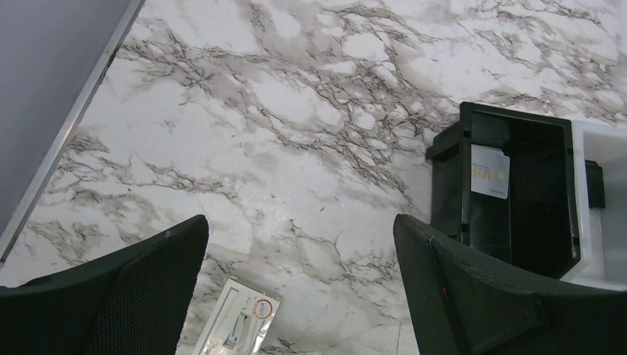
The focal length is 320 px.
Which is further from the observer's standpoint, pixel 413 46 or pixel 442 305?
pixel 413 46

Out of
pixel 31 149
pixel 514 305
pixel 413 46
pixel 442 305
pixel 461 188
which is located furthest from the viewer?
pixel 413 46

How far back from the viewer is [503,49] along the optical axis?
0.426m

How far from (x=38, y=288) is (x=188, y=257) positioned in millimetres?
61

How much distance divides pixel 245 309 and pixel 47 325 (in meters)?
0.246

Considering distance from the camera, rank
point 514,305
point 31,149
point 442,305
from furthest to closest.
point 31,149
point 442,305
point 514,305

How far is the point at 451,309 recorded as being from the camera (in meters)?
0.091

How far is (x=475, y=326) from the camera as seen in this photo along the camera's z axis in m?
0.077

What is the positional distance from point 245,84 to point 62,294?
0.336m

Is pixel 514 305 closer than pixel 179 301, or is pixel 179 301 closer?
pixel 514 305

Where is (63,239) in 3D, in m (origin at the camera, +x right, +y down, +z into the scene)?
(-0.249, 0.058, 0.312)

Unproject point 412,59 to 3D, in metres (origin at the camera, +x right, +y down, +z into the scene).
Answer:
(0.122, -0.155, 0.404)

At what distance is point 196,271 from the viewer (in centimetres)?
13.5

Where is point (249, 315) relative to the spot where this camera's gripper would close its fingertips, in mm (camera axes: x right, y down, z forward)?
(-53, 102, 139)

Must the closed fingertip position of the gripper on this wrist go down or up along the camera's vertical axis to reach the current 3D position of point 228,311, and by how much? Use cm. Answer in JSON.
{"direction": "down", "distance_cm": 9.8}

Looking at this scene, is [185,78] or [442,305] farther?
[185,78]

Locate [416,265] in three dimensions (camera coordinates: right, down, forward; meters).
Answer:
(0.038, 0.031, 0.120)

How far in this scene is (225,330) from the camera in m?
0.283

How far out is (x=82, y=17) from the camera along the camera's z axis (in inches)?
13.53

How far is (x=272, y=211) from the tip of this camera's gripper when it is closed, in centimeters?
20.0

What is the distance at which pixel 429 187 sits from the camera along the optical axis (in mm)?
372

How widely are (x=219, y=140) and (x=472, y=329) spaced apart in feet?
1.049

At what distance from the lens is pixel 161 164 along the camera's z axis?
1.112 ft

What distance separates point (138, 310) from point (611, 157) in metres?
0.497

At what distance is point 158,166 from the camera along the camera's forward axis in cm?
33.8

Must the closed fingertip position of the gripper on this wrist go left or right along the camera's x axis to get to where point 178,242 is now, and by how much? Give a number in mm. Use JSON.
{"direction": "left", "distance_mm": 43}

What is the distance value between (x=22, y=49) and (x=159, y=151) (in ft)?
0.477
